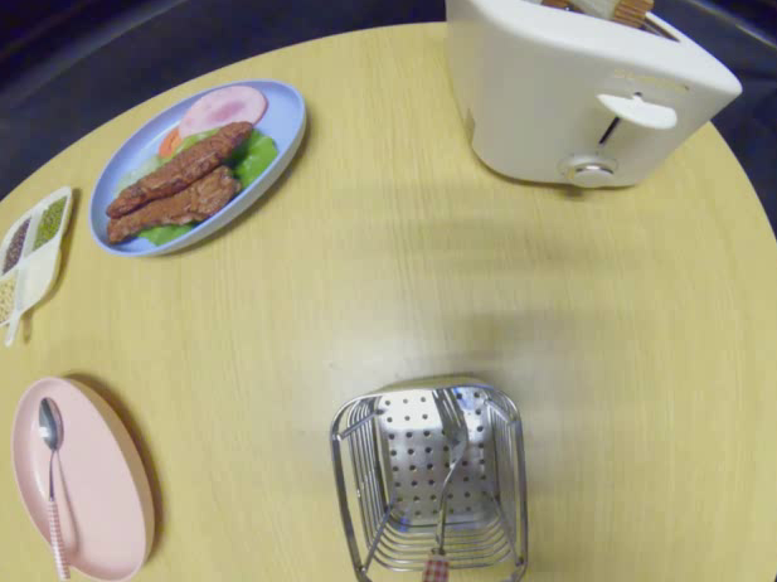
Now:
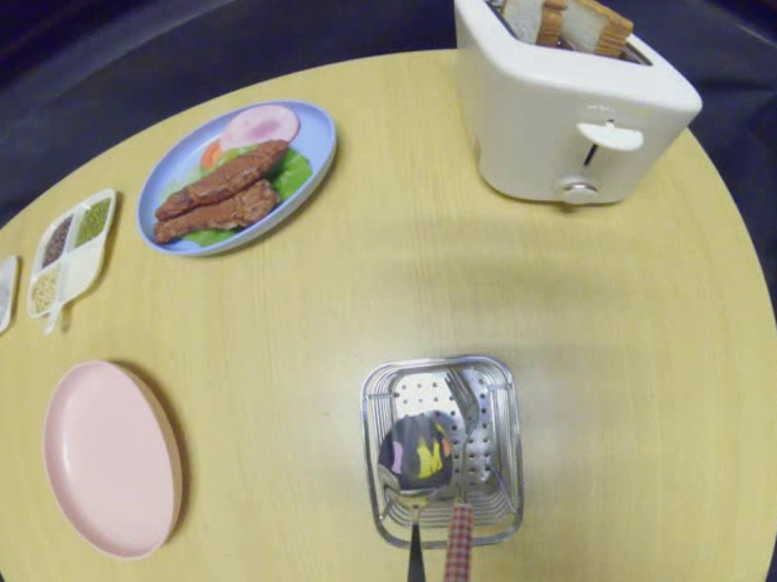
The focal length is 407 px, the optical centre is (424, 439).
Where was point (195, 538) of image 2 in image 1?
[173, 560]
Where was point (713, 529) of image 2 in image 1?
[721, 541]
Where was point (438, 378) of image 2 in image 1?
[426, 393]
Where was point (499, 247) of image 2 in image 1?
[494, 234]
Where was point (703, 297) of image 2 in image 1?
[720, 293]
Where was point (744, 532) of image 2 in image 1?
[753, 542]
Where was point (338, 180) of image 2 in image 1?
[308, 164]
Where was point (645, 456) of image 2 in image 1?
[655, 469]
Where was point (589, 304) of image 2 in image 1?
[598, 300]
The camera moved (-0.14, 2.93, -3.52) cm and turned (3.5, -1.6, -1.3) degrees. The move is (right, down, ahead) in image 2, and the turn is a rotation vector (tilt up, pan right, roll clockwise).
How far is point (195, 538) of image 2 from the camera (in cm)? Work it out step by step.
In image 1: (173, 560)
Lens distortion: too large to triangulate
Depth by eye ~ 33.3 cm
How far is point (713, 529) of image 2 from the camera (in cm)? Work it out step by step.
In image 1: (721, 541)
Lens distortion: too large to triangulate
Depth by eye ~ 29.4 cm
